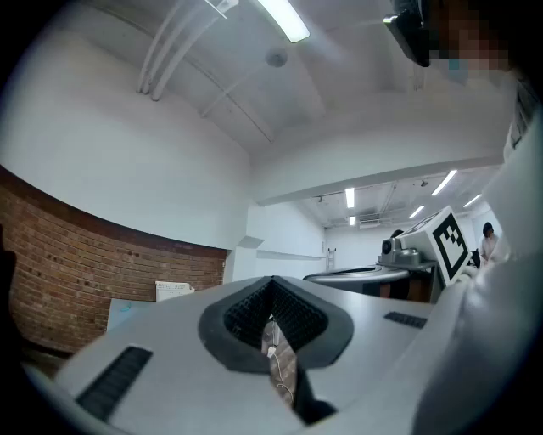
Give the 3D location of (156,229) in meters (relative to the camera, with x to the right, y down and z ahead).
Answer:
(-1.028, 0.133, 0.931)

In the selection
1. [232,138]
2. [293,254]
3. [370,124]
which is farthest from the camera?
[293,254]

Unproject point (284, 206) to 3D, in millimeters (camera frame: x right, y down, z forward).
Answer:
(346, -201, 3086)

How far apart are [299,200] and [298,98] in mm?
2879

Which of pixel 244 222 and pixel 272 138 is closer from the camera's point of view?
pixel 244 222

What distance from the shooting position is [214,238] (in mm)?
1446

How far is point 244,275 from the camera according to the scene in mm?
1664

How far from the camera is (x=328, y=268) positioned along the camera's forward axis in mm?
6057

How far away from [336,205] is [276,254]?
2826 mm

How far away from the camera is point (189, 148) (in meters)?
1.265

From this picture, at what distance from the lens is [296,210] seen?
3676 millimetres

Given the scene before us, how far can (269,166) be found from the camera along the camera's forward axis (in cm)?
187.8

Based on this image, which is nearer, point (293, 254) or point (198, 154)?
point (198, 154)

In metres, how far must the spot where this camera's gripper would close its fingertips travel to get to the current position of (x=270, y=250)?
2.311

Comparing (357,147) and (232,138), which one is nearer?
(357,147)

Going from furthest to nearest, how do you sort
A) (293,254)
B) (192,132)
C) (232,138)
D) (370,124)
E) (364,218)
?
(364,218)
(293,254)
(232,138)
(192,132)
(370,124)

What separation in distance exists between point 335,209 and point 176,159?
4.788 m

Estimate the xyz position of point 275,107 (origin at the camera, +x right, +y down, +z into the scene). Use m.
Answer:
(0.070, -1.513, 1.489)

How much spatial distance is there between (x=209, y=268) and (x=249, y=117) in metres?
2.097

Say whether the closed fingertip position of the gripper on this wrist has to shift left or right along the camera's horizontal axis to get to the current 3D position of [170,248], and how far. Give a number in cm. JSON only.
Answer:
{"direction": "left", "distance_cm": 104.7}

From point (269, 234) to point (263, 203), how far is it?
0.754 metres

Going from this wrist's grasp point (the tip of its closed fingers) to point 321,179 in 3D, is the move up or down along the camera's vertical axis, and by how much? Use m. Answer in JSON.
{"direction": "up", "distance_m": 0.437}

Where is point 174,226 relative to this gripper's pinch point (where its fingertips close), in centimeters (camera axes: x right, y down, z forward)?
(-94.4, 5.7, 97.0)

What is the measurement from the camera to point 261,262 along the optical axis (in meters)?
2.380

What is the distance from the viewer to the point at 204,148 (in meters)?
1.434

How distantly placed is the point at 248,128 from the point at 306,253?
12.053 feet

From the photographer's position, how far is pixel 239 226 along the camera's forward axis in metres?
1.677
